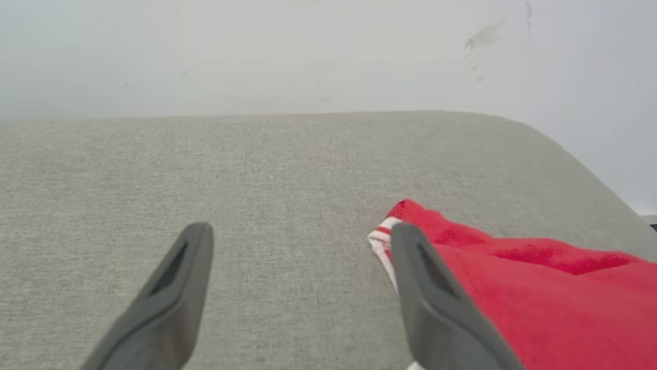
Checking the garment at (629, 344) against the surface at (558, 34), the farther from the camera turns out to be the surface at (558, 34).
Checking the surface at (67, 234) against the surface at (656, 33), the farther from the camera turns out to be the surface at (656, 33).
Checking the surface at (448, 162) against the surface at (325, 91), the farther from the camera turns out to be the surface at (325, 91).
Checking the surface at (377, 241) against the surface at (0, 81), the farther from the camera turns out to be the surface at (0, 81).
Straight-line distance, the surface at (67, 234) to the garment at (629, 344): 277 mm.
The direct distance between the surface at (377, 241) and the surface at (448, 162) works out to 120 mm.
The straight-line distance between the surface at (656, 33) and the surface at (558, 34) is 138 mm.
